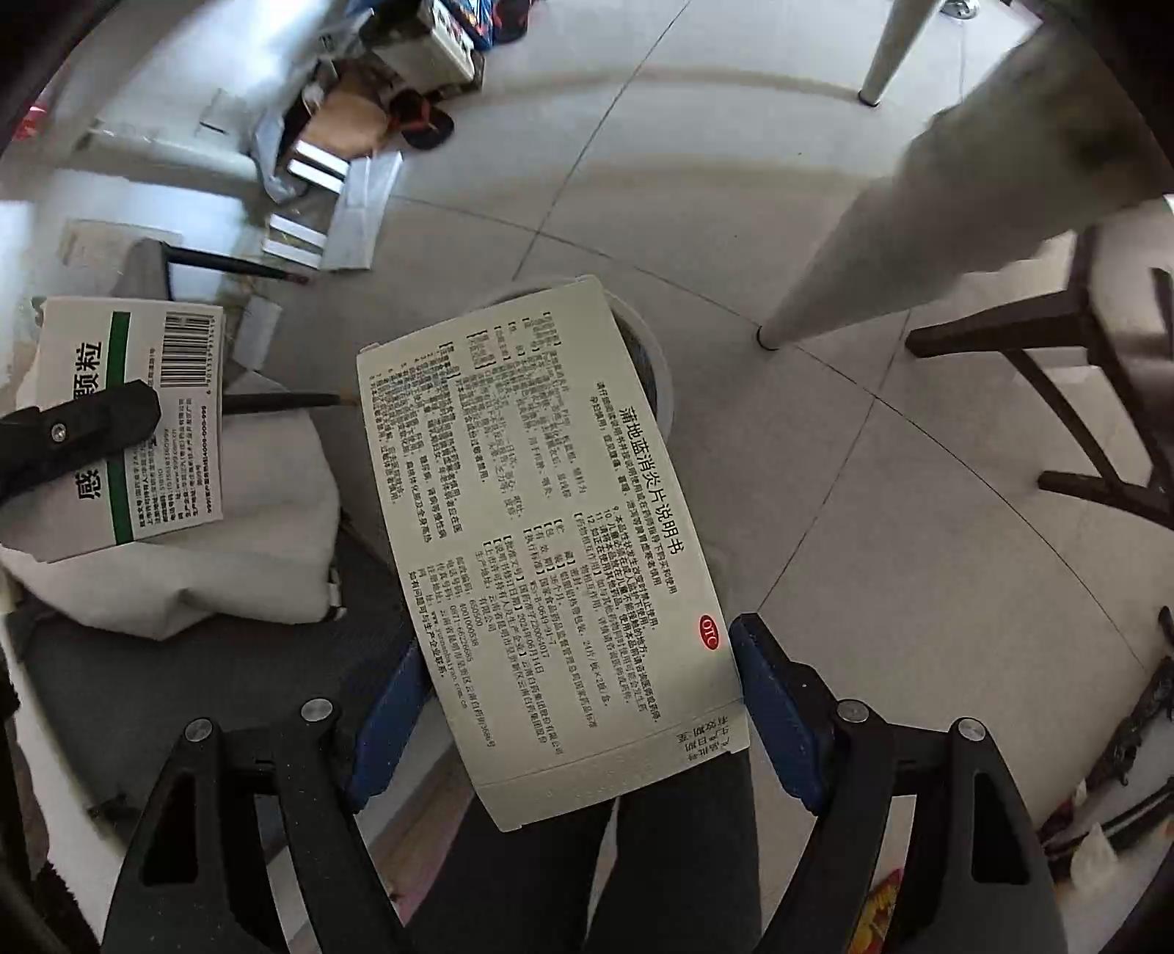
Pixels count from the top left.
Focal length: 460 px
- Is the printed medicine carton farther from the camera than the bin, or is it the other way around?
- The bin
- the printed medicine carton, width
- Approximately 7.4 cm
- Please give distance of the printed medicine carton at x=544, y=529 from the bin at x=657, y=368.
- Approximately 33.7 cm
